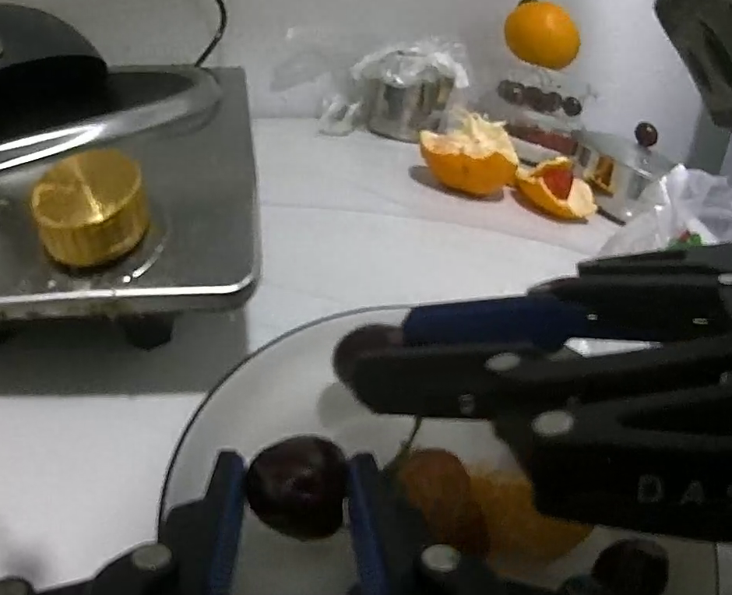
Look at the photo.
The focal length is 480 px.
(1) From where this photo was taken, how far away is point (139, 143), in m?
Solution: 0.208 meters
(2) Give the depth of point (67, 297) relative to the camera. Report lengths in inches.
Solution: 5.1 inches
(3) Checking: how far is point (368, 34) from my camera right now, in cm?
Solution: 56.4 centimeters
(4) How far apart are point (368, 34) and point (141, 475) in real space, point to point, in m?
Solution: 0.592 meters
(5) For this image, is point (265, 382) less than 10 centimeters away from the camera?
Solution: nope
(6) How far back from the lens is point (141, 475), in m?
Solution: 0.148 meters
